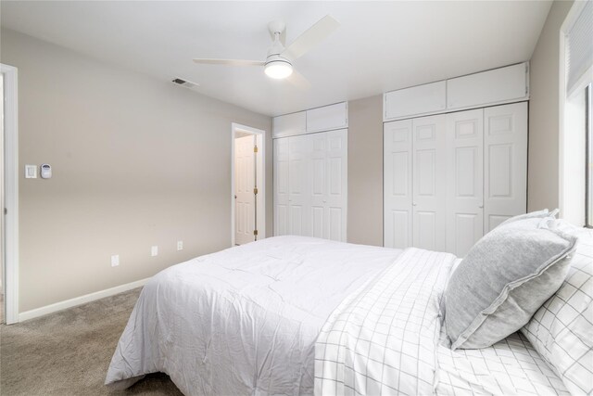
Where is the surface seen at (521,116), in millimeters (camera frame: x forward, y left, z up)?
(2701, -2420, 878)

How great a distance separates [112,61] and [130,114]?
533mm

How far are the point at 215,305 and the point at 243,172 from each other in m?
3.92

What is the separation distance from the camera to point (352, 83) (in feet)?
10.4

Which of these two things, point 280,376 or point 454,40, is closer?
point 280,376

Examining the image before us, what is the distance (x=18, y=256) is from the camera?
85.3 inches

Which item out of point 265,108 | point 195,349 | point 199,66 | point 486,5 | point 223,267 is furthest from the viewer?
point 265,108

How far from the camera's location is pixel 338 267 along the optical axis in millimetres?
1589

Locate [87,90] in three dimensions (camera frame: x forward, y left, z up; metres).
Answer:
(2.55, 2.13, 1.09)

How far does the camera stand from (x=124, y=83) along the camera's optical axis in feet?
9.21

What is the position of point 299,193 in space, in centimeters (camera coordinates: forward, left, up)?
(439, -6, 8)

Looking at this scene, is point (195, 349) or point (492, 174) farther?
point (492, 174)

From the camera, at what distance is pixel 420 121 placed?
3266 millimetres

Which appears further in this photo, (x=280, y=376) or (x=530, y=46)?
(x=530, y=46)

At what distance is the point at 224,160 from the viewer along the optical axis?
388 cm

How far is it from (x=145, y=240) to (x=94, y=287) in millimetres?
644

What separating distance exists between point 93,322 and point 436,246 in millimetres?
3737

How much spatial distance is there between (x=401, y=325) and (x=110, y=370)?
1536 mm

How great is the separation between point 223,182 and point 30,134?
6.87 feet

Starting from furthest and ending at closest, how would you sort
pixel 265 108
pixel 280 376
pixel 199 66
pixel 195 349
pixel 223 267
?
pixel 265 108 > pixel 199 66 > pixel 223 267 > pixel 195 349 > pixel 280 376

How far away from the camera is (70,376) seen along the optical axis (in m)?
1.56

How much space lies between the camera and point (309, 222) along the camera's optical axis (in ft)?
14.1

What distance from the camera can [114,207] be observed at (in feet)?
9.02
